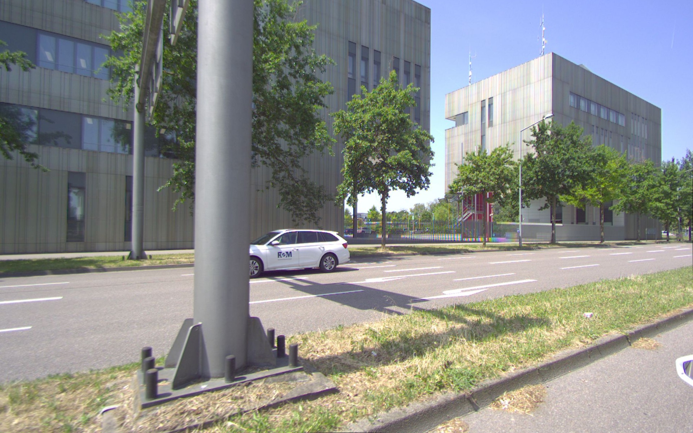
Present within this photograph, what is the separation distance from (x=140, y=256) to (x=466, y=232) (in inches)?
1192

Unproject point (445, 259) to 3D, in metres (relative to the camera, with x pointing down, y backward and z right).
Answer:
(1.71, -15.44, 4.20)

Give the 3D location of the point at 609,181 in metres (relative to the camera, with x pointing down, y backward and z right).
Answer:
(-3.76, -36.64, 26.88)

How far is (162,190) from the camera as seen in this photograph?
2148 cm

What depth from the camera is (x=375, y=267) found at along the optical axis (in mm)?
12441

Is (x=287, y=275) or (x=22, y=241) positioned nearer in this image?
(x=287, y=275)

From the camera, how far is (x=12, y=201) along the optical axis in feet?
58.5

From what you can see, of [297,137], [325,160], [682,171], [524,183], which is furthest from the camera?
[682,171]

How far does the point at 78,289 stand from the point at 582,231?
57.8m

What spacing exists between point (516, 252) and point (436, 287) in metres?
14.2

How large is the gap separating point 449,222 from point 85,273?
3031 cm

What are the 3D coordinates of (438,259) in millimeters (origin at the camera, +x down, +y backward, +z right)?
(1724, -15692, 3949)

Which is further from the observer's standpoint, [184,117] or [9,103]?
[9,103]

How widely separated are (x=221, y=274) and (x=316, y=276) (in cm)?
303

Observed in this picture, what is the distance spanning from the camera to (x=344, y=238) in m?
12.6

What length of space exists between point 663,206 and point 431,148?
44.2 metres

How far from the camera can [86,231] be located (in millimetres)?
19425

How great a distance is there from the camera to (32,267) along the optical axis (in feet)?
39.7

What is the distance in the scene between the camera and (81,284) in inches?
359

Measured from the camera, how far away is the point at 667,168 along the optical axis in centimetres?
4833

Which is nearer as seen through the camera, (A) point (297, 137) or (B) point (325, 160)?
(A) point (297, 137)

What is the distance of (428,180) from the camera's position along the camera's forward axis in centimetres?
2371

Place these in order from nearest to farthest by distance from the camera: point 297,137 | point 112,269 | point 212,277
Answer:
point 212,277, point 112,269, point 297,137
